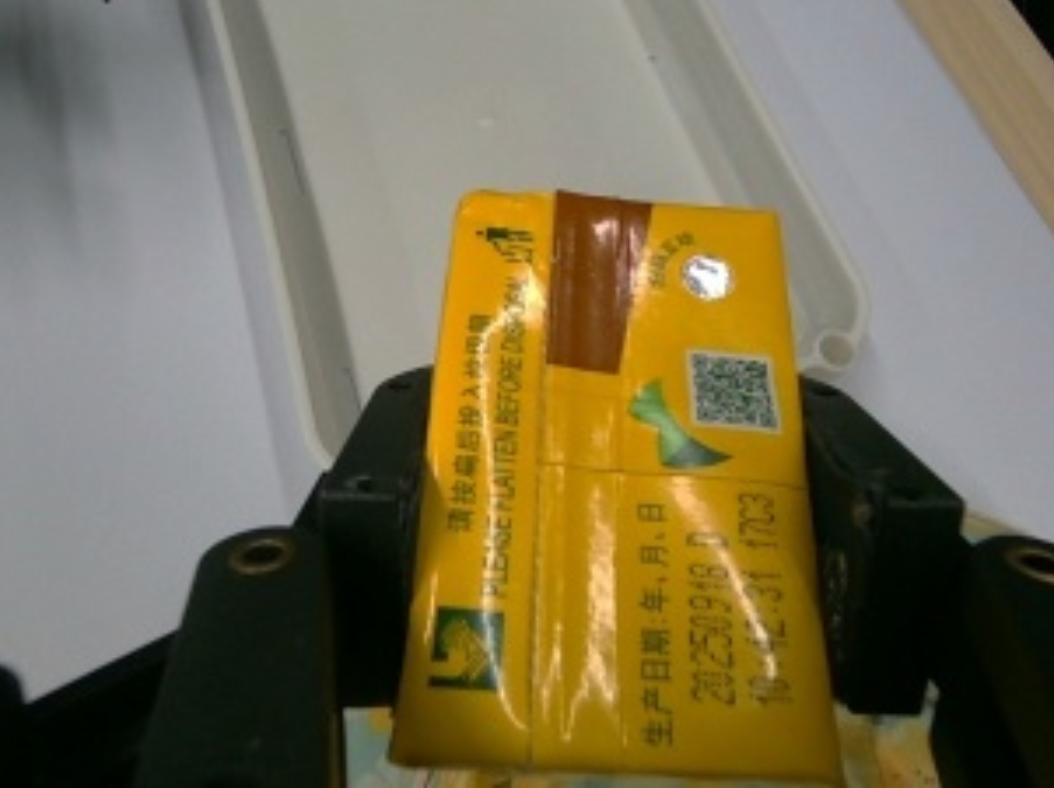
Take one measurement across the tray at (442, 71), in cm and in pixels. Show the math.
Actual span ~ 20.1 cm
Opposite edges: (256, 207), (770, 116)
Span in pixels = sqrt((770 - 256)**2 + (207 - 116)**2) = 522 px
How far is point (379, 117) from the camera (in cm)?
33.0
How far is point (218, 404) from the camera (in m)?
0.279
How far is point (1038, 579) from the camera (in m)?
0.065
